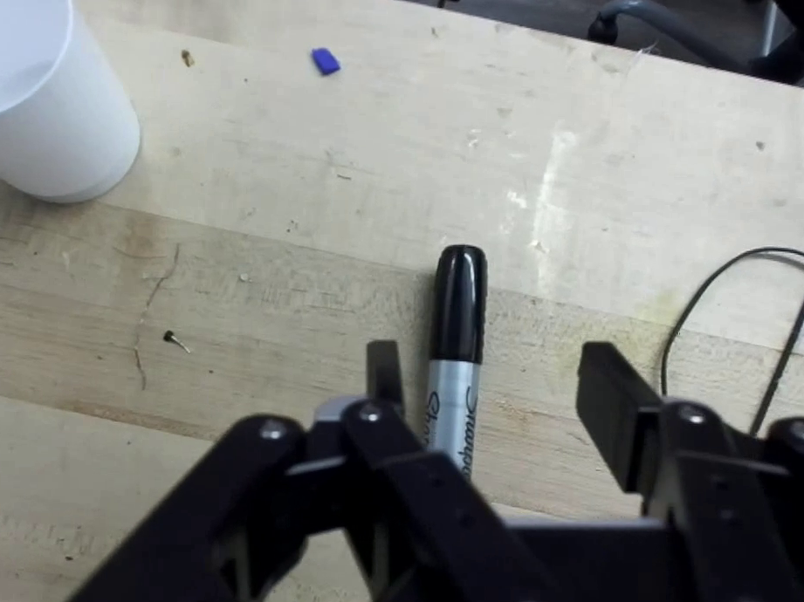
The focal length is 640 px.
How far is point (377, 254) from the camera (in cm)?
29.1
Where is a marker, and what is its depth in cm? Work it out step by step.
Location: (460, 276)
Edges: (430, 358), (481, 362)
Apparent span = sqrt((481 - 430)^2 + (362 - 358)^2) = 51 px
Actual span: about 2.2 cm
Distance from the camera = focal length * actual span / apparent span = 640 * 2.2 / 51 = 27.6 cm
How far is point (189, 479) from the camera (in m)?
0.10
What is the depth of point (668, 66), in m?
0.32
